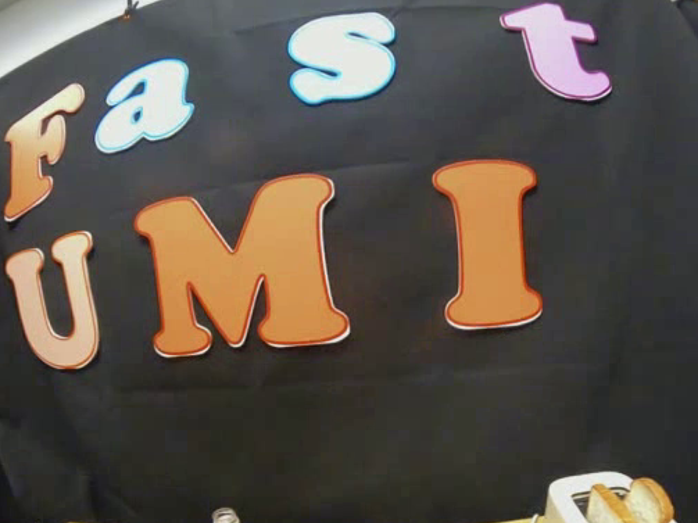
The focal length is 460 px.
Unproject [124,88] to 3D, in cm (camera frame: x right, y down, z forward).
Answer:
(-47.2, -44.9, 79.3)

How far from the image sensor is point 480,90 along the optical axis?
2.381 feet

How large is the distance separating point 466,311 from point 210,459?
22.89 inches

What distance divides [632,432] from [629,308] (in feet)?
0.911

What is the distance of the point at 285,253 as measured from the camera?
2.429 ft

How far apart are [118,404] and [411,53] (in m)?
0.950

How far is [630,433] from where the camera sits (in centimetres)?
66.8

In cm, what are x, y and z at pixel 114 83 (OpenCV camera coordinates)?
(-50.3, -47.1, 79.6)

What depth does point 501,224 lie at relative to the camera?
28.08 inches

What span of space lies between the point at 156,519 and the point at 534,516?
0.817m

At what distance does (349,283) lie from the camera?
73.3 centimetres

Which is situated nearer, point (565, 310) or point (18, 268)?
point (565, 310)

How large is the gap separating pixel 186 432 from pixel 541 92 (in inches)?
38.79

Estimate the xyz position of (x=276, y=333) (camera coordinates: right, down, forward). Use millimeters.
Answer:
(-123, 136, 740)

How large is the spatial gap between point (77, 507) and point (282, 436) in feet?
2.394

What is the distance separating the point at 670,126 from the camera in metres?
0.691

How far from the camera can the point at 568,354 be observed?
2.272 ft

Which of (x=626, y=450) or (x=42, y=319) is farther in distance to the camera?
(x=42, y=319)

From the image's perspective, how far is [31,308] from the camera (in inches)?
32.42

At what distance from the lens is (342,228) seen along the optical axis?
0.736 m
